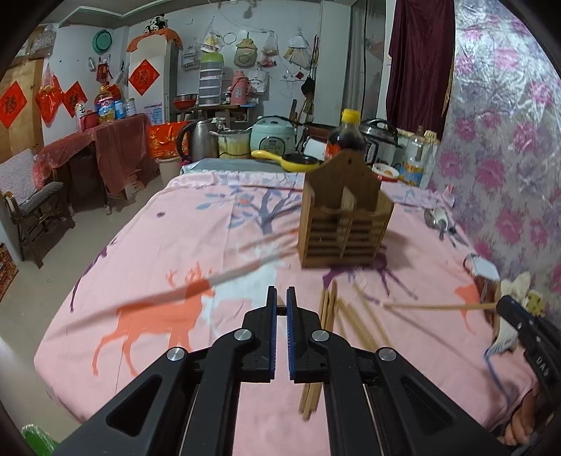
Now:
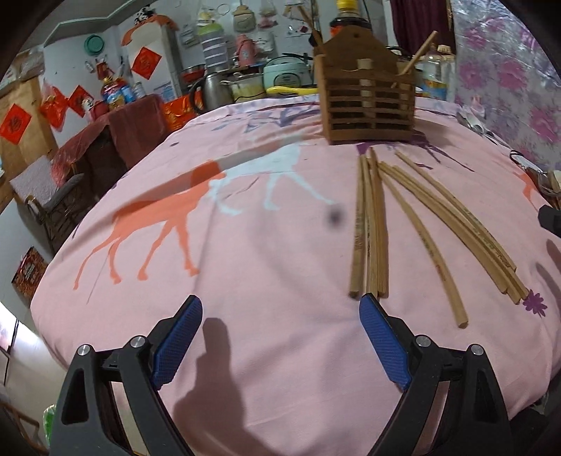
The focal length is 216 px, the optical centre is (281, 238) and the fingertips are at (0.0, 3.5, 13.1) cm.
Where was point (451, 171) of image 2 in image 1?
[396, 303]
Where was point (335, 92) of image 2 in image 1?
[315, 229]
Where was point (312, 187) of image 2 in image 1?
[283, 324]
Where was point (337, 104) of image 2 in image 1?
[315, 238]
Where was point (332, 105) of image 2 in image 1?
[310, 239]
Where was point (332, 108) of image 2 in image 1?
[309, 241]
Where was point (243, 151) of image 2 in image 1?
[228, 271]
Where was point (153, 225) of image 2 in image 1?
[159, 334]
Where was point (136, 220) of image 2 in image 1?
[141, 322]
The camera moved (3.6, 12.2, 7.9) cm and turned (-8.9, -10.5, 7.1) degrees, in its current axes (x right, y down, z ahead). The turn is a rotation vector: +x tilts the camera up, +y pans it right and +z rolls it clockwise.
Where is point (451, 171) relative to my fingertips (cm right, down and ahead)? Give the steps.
Match in image 1: (396, 303)
Lens distortion: too large to triangulate
Estimated depth ≈ 20.5 cm
Right of the camera ≈ 21.9 cm
Down from the camera ≈ -8.7 cm
Offset = (right, down, depth) − fingertips = (21.9, -8.7, 20.5) − (0.0, 3.5, 13.1) = (21.9, -12.2, 7.4) cm
Between the fingers? no
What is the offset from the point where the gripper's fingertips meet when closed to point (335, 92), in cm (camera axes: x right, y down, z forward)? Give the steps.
Match in image 1: (315, 229)
Lens distortion: too large to triangulate
Estimated depth ≈ 23.8 cm
Right of the camera ≈ 7.2 cm
Down from the camera ≈ -19.8 cm
Offset = (right, down, depth) − fingertips = (7.2, -19.8, 23.8) − (0.0, 3.5, 13.1) = (7.2, -23.3, 10.7) cm
Between the fingers? no
